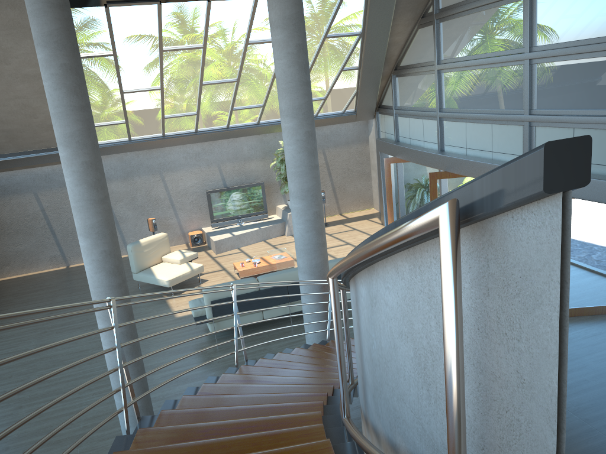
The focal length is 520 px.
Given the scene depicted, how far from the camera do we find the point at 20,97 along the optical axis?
373 inches

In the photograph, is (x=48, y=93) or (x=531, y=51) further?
(x=531, y=51)

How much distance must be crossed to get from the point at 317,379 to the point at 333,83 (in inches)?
357

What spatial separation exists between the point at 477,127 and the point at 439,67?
1.57 metres

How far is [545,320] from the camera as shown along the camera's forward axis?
998mm

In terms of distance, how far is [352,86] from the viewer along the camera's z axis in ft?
40.3

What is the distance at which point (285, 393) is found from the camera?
11.0ft

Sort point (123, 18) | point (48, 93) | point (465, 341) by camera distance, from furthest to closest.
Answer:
point (123, 18) → point (48, 93) → point (465, 341)

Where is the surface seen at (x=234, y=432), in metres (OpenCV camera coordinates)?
(-0.34, 1.03, 2.63)

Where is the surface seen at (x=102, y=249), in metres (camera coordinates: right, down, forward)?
(-2.05, 0.23, 5.37)

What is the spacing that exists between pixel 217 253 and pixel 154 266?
6.87ft

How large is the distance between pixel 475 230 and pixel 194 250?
12.8 m

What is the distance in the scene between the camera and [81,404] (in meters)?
7.01

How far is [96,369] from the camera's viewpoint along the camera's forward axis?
26.0 feet

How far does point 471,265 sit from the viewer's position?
1.20 m

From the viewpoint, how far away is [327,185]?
50.0 feet

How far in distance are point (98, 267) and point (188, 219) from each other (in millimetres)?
8814

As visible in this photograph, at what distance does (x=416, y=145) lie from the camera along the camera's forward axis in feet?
37.7

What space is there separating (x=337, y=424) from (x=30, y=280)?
12.0 metres

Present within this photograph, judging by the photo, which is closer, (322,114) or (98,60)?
(98,60)

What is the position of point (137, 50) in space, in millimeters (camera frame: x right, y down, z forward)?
(-2831, -3013, 8950)

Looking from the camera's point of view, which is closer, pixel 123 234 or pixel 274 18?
pixel 274 18

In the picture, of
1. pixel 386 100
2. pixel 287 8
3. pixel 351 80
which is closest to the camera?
pixel 287 8
